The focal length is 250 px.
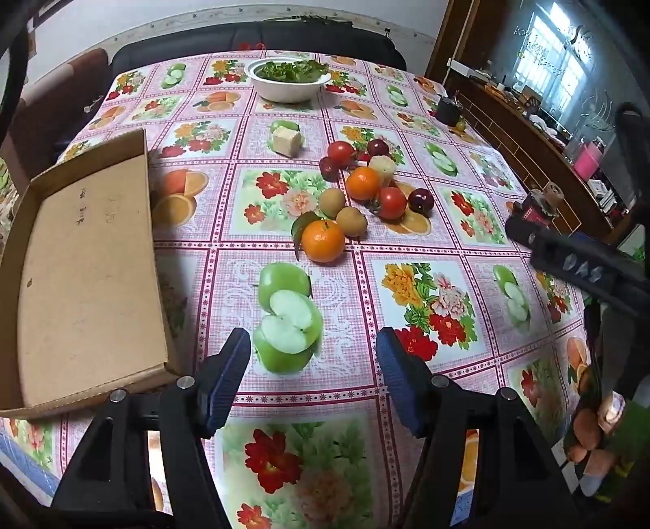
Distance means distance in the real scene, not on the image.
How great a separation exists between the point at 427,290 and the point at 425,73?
1.268 m

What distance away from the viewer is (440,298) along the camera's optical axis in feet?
0.645

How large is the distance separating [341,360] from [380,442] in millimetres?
64

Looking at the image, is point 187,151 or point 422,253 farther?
point 187,151

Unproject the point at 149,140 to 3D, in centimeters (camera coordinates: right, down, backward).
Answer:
(-21.2, -16.3, -24.5)

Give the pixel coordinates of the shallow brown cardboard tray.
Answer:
(85, 261)

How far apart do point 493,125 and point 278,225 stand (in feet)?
3.634

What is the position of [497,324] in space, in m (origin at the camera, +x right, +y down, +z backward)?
(0.178, 0.055, -0.189)

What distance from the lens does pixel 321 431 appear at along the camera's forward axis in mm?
131

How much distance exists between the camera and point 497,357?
0.170m

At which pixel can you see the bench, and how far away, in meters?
[406, 228], 0.233 meters

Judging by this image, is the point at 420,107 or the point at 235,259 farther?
the point at 420,107

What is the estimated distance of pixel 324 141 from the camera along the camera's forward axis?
286mm

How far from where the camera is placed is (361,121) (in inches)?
13.31

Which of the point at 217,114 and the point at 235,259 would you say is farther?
the point at 217,114

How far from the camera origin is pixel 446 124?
406mm

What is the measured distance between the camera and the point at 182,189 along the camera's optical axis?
0.216 m

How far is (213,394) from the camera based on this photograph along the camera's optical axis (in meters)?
0.068

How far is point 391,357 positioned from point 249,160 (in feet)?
0.788
